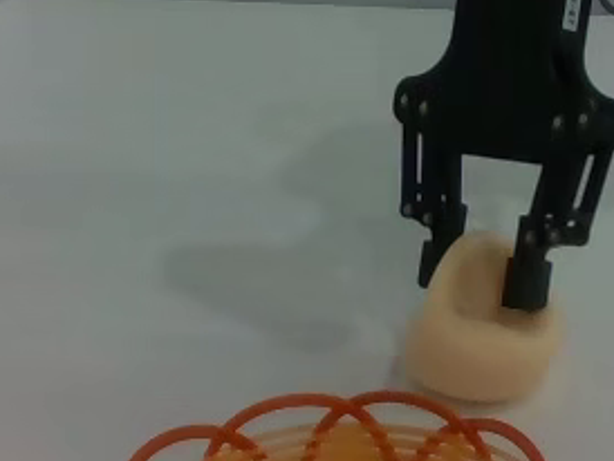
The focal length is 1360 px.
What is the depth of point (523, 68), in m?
0.453
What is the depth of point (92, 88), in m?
0.787
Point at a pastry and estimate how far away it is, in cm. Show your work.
Position in the image: (480, 345)
Edge pixels: (426, 293), (550, 361)
Span in pixels = √((550 − 426)² + (361 − 293)²) = 141 px
Real span ≈ 5.0 cm
Depth = focal length × real span ÷ span in pixels = 1360 × 5.0 ÷ 141 = 48.2 cm
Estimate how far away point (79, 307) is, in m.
0.553
